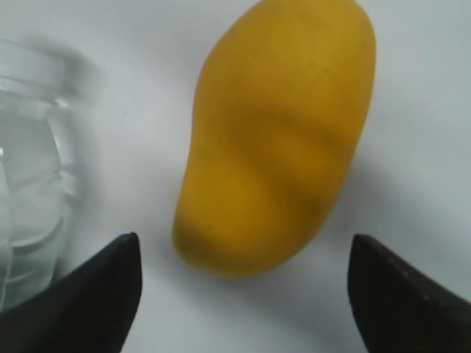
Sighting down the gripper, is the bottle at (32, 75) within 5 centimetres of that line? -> no
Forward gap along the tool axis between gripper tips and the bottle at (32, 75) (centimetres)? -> 7.5 centimetres
